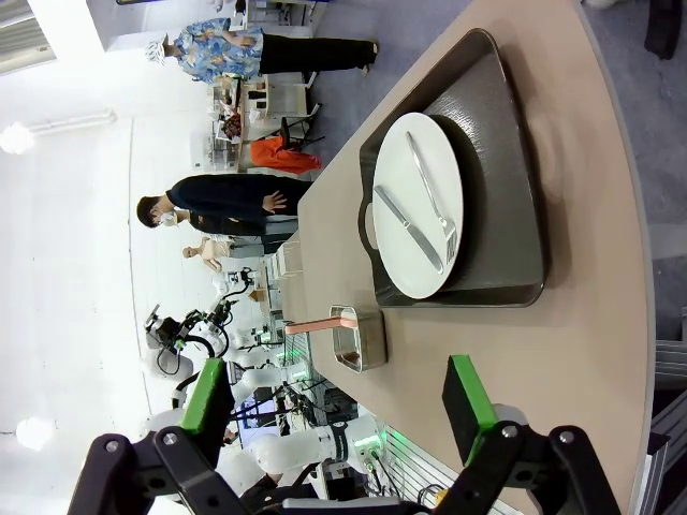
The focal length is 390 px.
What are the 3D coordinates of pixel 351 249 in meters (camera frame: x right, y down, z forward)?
(0.015, -0.032, 0.855)

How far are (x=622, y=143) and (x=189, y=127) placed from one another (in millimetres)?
4873

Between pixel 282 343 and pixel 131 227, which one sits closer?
pixel 282 343

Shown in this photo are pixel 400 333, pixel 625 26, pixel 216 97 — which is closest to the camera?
pixel 400 333

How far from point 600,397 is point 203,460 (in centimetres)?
32.6

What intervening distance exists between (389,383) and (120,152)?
4.535 m

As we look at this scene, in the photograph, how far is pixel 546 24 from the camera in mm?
282

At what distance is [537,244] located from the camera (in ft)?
1.038

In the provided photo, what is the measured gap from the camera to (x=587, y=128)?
0.269 meters

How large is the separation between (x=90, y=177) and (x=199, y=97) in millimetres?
1643

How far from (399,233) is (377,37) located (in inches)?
99.68

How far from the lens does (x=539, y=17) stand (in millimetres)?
288

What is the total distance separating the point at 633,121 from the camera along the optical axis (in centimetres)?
91.4

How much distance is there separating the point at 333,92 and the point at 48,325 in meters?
4.035

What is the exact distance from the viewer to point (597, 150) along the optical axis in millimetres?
264

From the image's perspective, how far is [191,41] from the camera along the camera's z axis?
6.899 feet

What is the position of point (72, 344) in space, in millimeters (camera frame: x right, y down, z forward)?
(-3084, 917, 3568)

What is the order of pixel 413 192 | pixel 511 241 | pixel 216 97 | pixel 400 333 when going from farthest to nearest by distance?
pixel 216 97 > pixel 400 333 > pixel 413 192 > pixel 511 241

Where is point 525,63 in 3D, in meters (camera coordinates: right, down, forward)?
(0.180, -0.200, 0.322)

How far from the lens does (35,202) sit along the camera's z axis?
137.68 inches

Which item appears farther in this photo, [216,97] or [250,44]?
[216,97]

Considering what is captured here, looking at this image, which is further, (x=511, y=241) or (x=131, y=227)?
(x=131, y=227)

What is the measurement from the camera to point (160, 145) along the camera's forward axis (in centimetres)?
416.8
